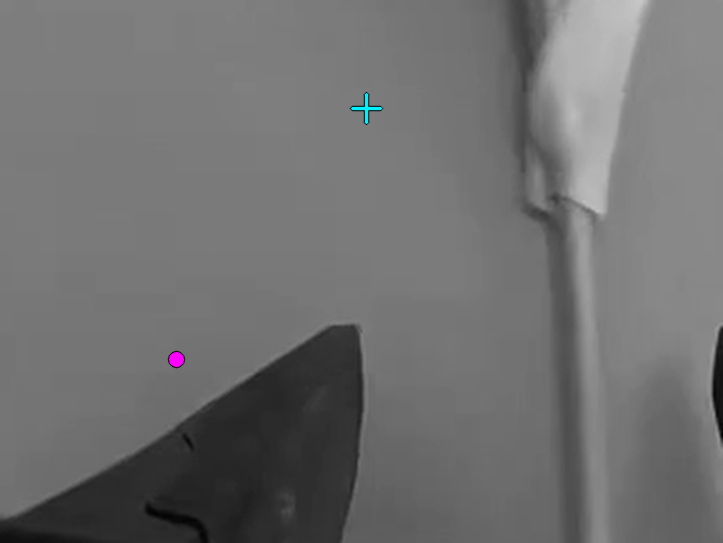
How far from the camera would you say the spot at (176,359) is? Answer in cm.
In this image, the depth of the spot at (176,359) is roughly 12.8 cm.
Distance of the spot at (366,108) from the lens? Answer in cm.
The image puts the spot at (366,108) at a depth of 13.5 cm.
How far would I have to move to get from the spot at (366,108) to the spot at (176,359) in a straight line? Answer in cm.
Straight-line distance, the spot at (366,108) to the spot at (176,359): 5.0 cm.
